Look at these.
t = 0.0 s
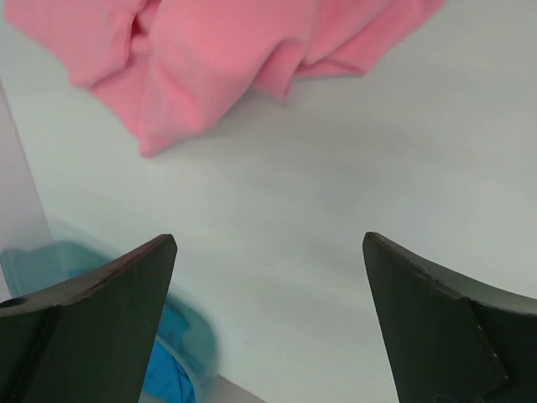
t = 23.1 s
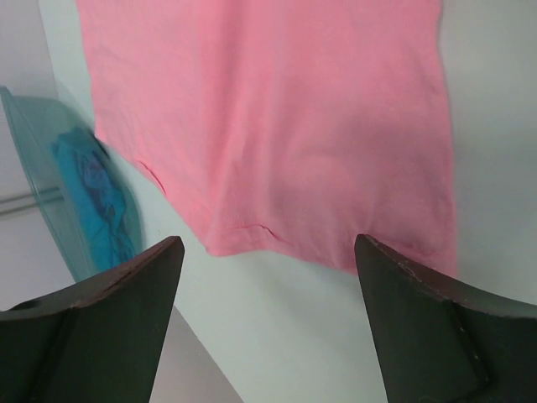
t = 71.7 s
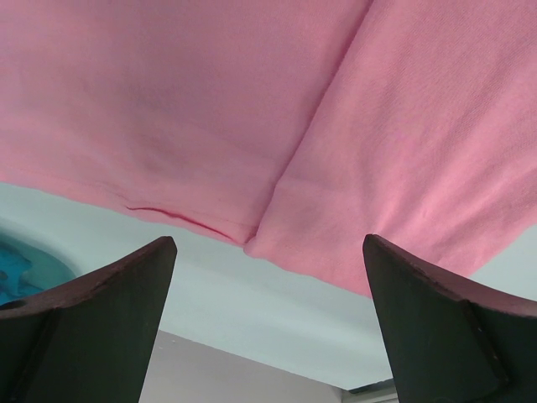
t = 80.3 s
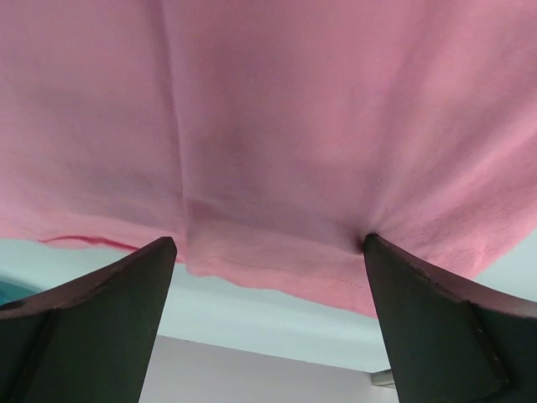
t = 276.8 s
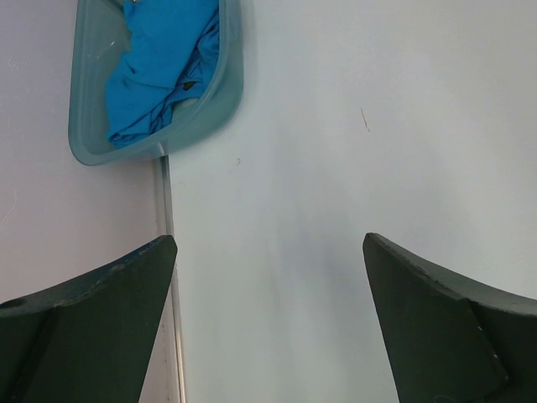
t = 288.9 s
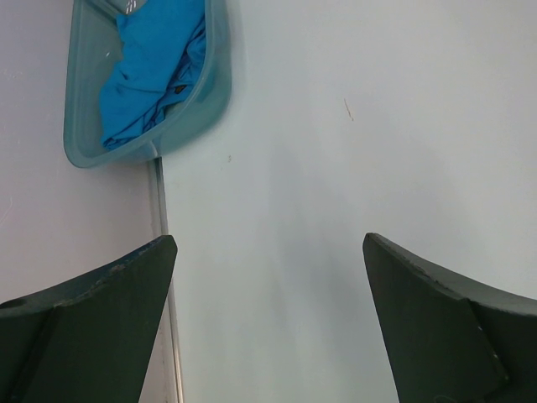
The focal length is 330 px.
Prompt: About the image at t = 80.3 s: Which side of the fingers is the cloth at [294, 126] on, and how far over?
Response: Right by 0.9 cm.

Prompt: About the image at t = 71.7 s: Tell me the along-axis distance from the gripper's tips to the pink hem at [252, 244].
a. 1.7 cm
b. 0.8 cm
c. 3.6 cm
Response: c

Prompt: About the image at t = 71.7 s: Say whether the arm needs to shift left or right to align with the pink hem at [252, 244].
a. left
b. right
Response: a

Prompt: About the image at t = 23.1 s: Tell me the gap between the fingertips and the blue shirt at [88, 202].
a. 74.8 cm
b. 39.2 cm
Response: b

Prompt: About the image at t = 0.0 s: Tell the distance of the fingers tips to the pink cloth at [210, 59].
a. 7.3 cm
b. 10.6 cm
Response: b

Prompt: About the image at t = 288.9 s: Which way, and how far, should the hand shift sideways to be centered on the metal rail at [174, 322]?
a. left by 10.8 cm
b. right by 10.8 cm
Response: a

